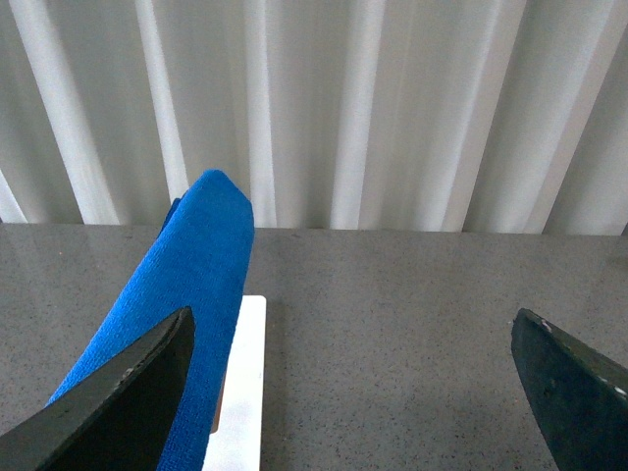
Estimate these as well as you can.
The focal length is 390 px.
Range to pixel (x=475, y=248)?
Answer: Depth: 0.671m.
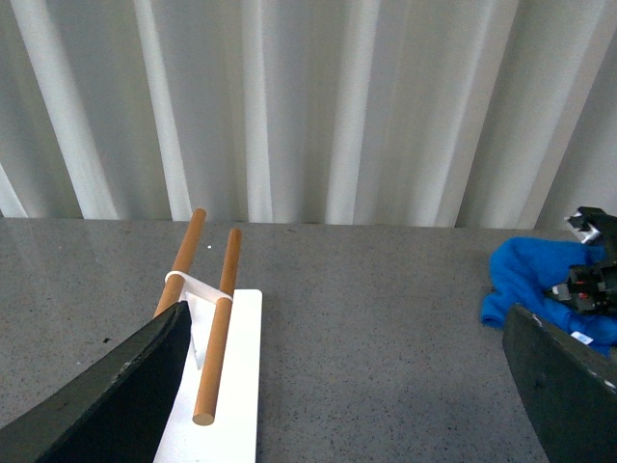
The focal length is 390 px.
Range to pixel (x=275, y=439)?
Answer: Depth: 0.352m.
